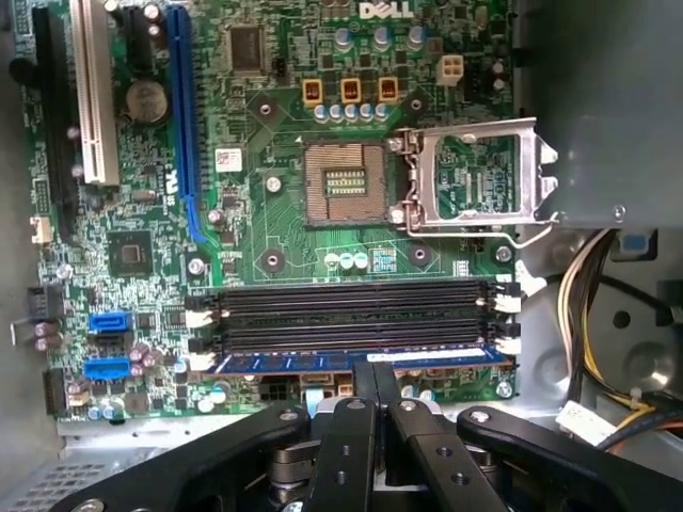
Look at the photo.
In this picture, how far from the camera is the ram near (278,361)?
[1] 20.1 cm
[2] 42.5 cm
[1]

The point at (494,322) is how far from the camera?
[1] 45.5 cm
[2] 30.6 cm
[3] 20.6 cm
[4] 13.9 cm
[3]

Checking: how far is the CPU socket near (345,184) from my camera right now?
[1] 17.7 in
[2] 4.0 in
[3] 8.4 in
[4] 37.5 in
[3]

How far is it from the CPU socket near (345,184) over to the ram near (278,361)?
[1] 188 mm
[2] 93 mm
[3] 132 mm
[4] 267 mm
[2]

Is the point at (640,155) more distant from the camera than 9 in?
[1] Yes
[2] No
[2]

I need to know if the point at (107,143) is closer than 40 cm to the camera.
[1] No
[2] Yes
[2]

